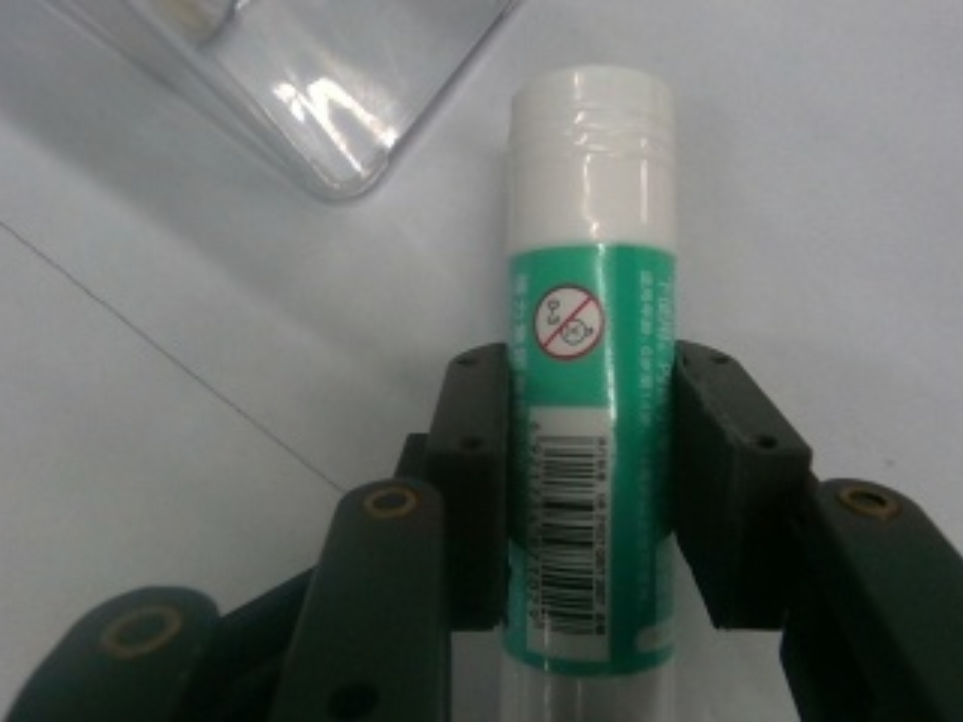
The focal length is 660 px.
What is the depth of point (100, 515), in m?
0.11
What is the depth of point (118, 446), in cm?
11.4
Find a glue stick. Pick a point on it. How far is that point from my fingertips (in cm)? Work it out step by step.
Where the fingertips would meet: pixel (579, 410), depth ≈ 11.2 cm
Glue stick: pixel (594, 151), depth ≈ 8.8 cm
Forward = object depth − fingertip depth = 8.8 − 11.2 = -2.4 cm
Right of the fingertips ≈ 0.0 cm
Down from the fingertips ≈ -3.7 cm
Straight-line distance = √(forward² + right² + down²) = √((-2.4)² + 0.0² + (-3.7)²) = 4.4 cm
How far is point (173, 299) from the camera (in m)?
0.12
